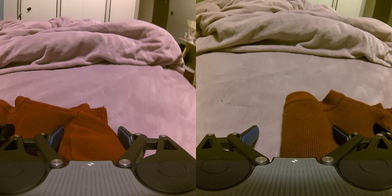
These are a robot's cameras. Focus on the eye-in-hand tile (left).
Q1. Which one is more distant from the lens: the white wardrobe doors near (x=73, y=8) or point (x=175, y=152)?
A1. white wardrobe doors near (x=73, y=8)

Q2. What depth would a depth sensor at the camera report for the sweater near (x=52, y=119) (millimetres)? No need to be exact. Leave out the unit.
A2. 139

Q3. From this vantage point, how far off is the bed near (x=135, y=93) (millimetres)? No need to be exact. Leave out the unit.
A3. 241

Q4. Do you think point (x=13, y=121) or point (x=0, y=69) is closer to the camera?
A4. point (x=13, y=121)

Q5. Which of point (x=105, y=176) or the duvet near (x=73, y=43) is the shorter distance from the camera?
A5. point (x=105, y=176)

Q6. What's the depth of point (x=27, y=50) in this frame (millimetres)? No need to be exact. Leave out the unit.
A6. 309

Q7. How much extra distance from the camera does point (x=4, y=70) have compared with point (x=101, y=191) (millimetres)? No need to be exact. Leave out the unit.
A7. 270

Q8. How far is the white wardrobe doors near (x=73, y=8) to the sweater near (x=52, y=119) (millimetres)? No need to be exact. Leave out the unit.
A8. 2002

